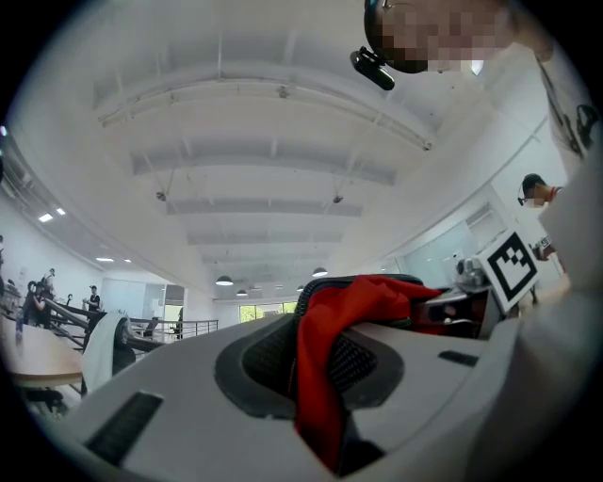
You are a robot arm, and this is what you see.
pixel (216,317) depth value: 651.3 cm
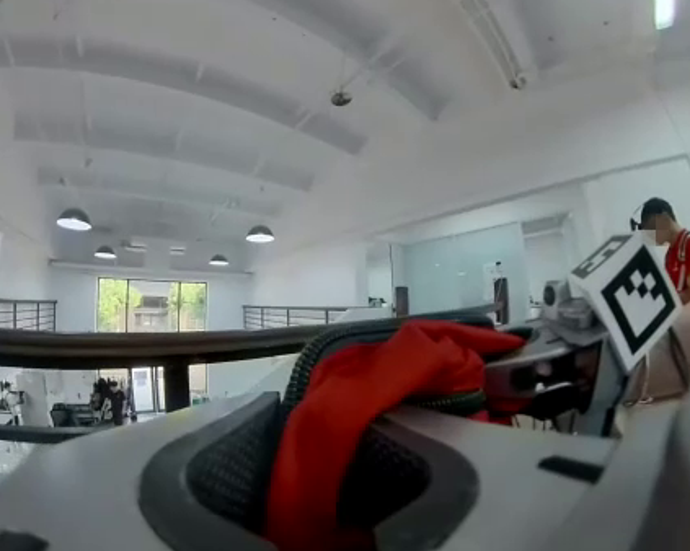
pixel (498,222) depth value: 441.0 cm
